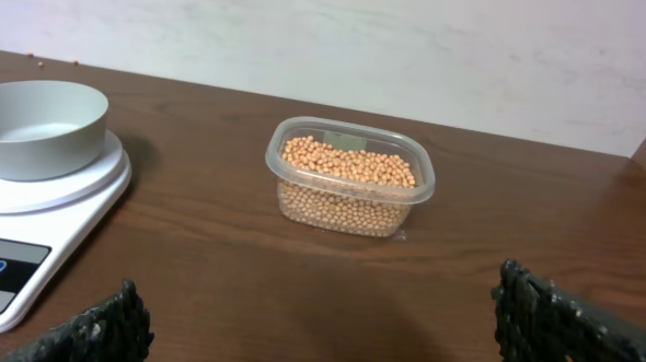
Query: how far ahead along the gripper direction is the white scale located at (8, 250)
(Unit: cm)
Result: Something like 14.0 centimetres.
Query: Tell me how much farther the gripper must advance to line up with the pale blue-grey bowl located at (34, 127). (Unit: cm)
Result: The pale blue-grey bowl located at (34, 127) is 26.5 centimetres ahead.
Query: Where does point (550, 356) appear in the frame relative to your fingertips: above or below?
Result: Point (550, 356) appears below the fingertips in the frame.
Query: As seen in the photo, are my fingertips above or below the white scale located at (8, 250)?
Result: In the photo, the fingertips are below the white scale located at (8, 250).
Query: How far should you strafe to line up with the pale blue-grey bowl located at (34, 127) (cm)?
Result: It comes to 27.5 centimetres left.
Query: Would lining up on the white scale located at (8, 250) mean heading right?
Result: No.
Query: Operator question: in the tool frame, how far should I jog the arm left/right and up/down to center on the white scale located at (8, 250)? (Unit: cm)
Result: The alignment correction needed for the white scale located at (8, 250) in the gripper's own frame is 22.3 centimetres left and 8.1 centimetres down.
